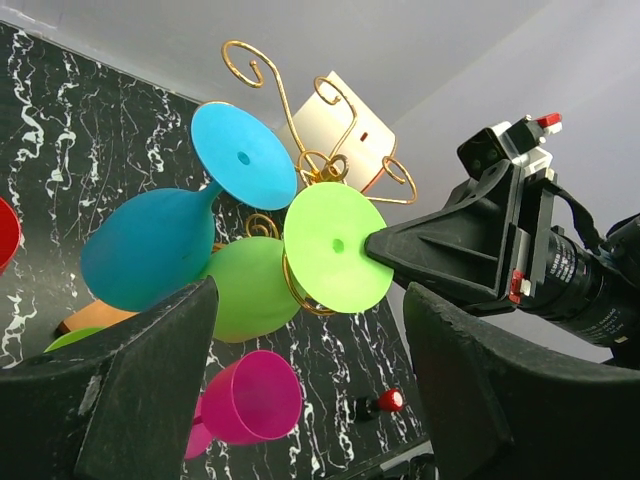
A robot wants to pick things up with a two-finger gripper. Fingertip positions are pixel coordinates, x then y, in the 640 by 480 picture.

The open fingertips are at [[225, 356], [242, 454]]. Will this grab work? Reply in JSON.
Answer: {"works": true}

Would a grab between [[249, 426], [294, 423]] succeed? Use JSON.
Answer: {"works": false, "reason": "slips"}

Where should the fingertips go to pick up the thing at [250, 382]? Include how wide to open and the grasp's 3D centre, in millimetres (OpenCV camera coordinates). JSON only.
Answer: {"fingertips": [[236, 355], [265, 446]], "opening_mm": 90, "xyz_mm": [-62, 155, 386]}

